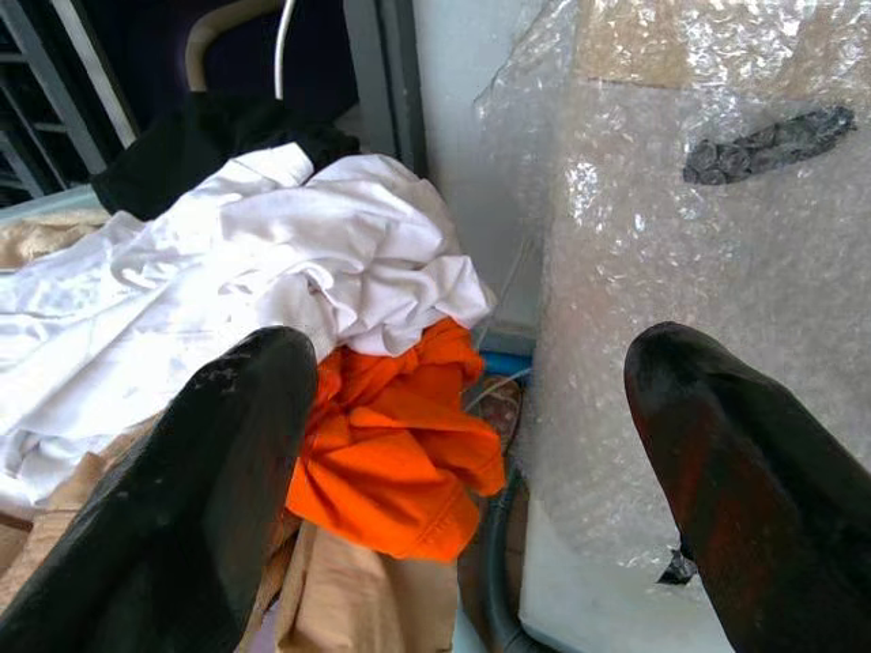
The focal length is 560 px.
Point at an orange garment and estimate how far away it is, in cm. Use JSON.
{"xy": [391, 456], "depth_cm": 25.4}
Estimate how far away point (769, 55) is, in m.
0.182
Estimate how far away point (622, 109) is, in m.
0.217
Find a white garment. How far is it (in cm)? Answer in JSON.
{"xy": [349, 257], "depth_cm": 27.9}
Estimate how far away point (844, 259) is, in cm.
19.8
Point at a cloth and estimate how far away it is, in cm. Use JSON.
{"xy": [215, 128], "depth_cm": 40.0}
